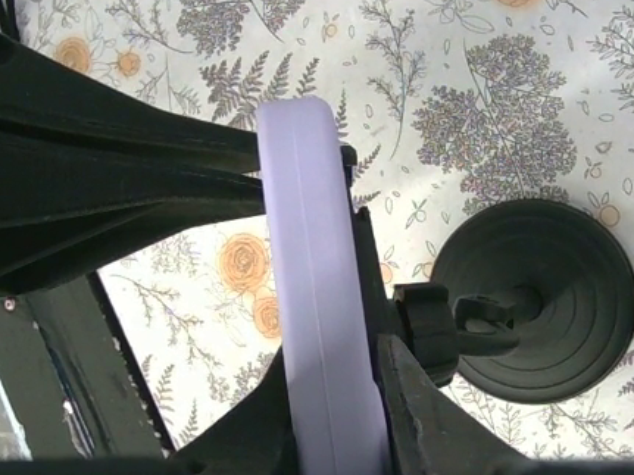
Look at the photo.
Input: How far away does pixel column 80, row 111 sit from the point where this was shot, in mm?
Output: 138 mm
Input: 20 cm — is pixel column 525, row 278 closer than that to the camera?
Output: No
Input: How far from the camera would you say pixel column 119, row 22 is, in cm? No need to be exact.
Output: 48 cm
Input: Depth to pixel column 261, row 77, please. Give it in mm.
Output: 427 mm
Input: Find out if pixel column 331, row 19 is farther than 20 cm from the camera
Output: Yes
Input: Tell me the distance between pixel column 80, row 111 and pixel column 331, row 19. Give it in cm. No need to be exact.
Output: 30 cm
